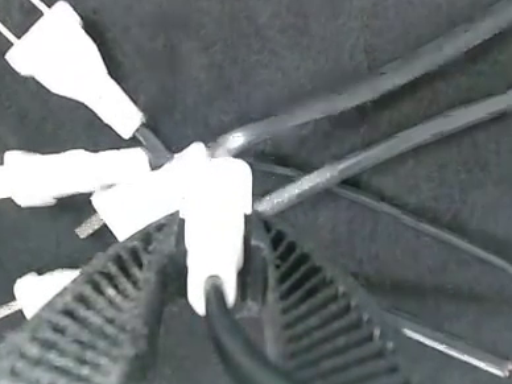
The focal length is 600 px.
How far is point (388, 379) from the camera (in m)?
0.084
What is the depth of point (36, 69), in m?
0.177
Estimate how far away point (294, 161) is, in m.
0.179
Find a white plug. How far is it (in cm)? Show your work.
Pixel: (34, 180)
Opposite edges: (55, 154), (56, 200)
Size in the image = √((56 - 55)² + (200 - 154)²) = 46 px
Actual size ≈ 1.4 cm
Depth = focal length · actual size / size in the image = 600 · 1.4 / 46 = 18.3 cm
